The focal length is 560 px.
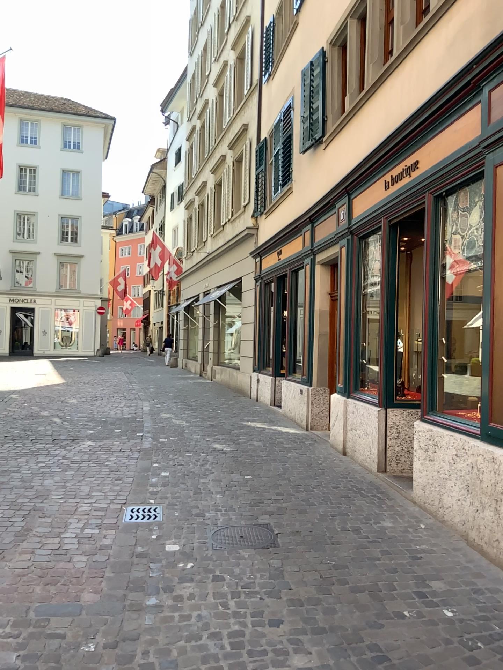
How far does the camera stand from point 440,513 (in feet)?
15.0

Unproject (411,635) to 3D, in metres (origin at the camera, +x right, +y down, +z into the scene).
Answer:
(0.81, 1.56, 2.86)

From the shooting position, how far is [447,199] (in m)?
4.82

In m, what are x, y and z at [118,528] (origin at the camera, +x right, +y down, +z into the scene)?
(-1.04, 1.51, 4.29)

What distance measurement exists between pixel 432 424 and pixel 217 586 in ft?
7.65

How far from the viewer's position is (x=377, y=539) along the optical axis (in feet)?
13.6

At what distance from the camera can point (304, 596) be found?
326cm

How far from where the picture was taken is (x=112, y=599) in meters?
3.19

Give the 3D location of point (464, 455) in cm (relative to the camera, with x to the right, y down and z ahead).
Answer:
(161, 93, 426)

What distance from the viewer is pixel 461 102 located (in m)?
4.43

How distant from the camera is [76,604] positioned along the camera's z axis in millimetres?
3109

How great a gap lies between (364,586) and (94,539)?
6.37 ft

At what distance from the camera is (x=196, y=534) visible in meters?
4.24

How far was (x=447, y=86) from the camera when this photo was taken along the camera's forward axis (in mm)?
4484
